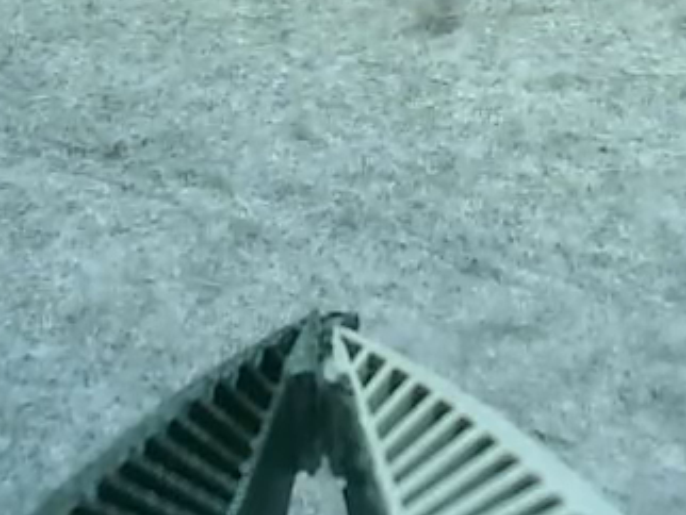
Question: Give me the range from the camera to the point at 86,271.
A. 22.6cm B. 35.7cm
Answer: A.

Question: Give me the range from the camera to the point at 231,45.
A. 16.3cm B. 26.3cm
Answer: B.

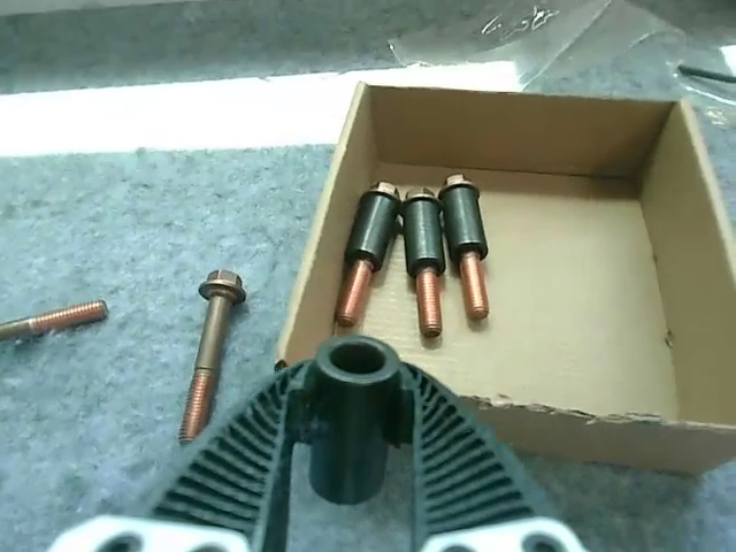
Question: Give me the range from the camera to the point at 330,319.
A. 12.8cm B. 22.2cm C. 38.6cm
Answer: B.

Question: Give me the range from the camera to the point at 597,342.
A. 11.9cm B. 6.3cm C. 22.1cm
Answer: C.

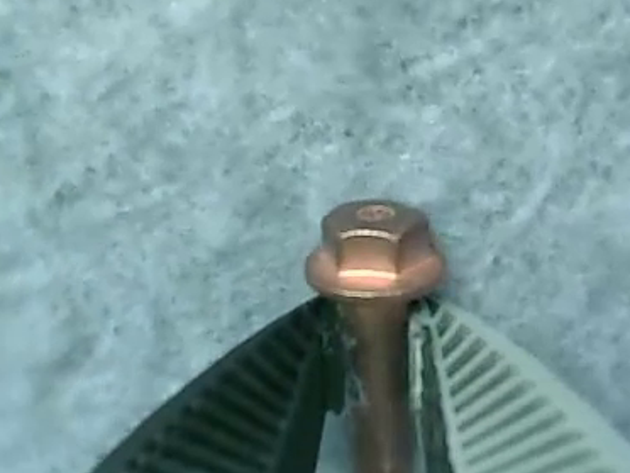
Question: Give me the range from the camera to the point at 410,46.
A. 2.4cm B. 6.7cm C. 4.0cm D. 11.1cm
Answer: D.

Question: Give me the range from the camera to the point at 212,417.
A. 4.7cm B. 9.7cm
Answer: B.

